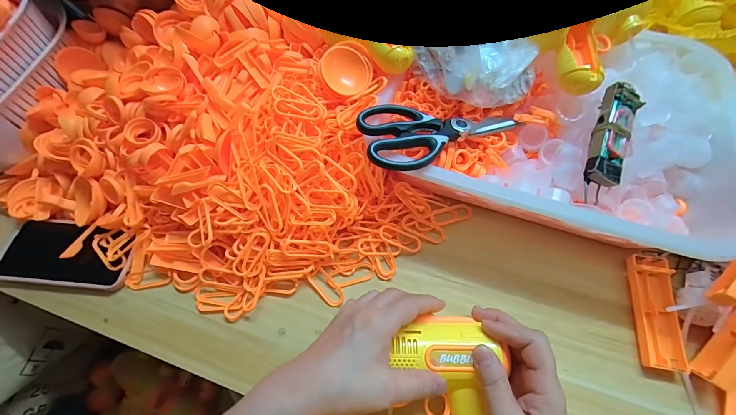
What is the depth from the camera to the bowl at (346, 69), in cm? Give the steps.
Opposite edges: (344, 42), (344, 96)
True span parallel to the image plane ≈ 6.2 cm
Span in the image = 96 − 42 = 54 px
Focal length ≈ 310 px
Distance from the camera = focal length × true span / span in the image = 310 × 6.2 / 54 = 35.6 cm
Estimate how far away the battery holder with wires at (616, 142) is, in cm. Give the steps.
Opposite edges: (631, 85), (594, 204)
True span parallel to the image plane ≈ 12.7 cm
Span in the image = √((631 − 594)² + (204 − 85)²) = 125 px
Distance from the camera = focal length × true span / span in the image = 310 × 12.7 / 125 = 31.5 cm
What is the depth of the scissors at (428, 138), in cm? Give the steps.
Opposite edges: (360, 112), (509, 129)
True span parallel to the image plane ≈ 16.3 cm
Span in the image = √((509 − 360)² + (129 − 112)²) = 150 px
Distance from the camera = focal length × true span / span in the image = 310 × 16.3 / 150 = 33.7 cm
